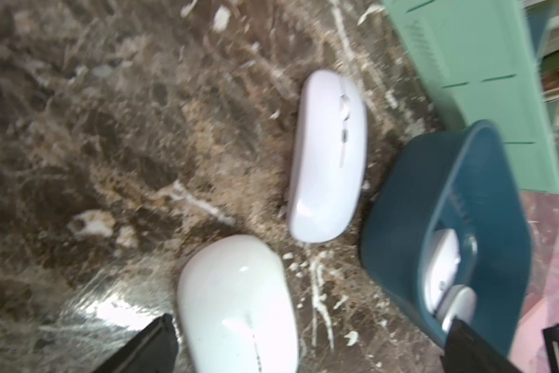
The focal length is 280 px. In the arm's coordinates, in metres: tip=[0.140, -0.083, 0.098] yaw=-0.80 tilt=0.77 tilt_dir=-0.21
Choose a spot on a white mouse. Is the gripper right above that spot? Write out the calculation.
White mouse: pixel (236, 310)
Going straight down, the gripper lands at: (228, 271)
Gap right in the picture ≈ 0.002 m
Gap up in the picture ≈ -0.018 m
Picture right, in the arm's axes = (cos(yaw), sin(yaw)) = (cos(-0.80), sin(-0.80)) = (0.697, -0.717)
Picture up, in the arm's axes = (-sin(yaw), cos(yaw)) = (0.717, 0.697)
Move = gap right × picture right + gap up × picture up = 0.002 × (0.697, -0.717) + (-0.018) × (0.717, 0.697) = (-0.012, -0.014) m
Target = tip + move = (0.140, -0.083) + (-0.012, -0.014) = (0.128, -0.097) m
Distance to move = √((-0.012)² + (-0.014)²) = 0.018 m
Lined up (within 0.02 m)? 0.018 < 0.02, so yes
